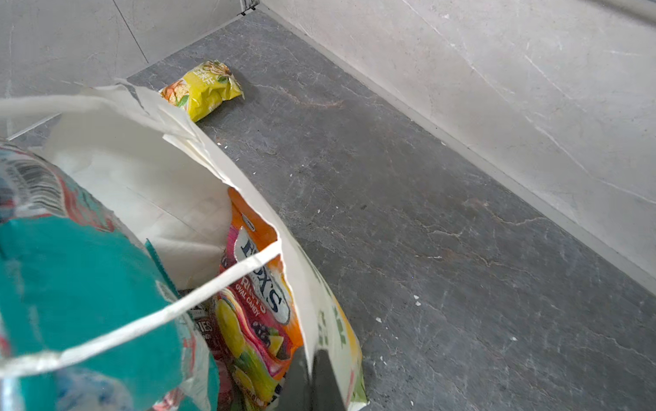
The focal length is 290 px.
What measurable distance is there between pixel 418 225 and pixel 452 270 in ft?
0.217

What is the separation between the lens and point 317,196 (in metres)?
0.421

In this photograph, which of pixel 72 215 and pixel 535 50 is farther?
pixel 535 50

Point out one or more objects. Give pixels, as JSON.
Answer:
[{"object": "orange packet", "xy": [261, 290]}]

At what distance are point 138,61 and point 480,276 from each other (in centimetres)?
75.8

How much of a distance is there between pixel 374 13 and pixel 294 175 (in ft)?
0.904

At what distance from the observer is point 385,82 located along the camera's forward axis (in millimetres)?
520

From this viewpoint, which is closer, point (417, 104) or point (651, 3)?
point (651, 3)

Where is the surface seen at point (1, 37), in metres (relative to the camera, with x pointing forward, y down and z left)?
(0.456, -0.263, 0.548)

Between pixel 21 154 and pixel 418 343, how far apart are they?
1.172 feet

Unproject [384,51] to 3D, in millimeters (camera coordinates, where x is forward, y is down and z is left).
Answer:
(490, -243, -93)

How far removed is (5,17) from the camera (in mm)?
446

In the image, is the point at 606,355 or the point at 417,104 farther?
the point at 417,104

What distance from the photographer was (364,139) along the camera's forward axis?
0.466 m

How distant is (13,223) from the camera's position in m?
0.095

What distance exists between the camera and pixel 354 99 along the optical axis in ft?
1.661

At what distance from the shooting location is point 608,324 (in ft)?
1.127

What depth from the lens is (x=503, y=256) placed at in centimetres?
37.8
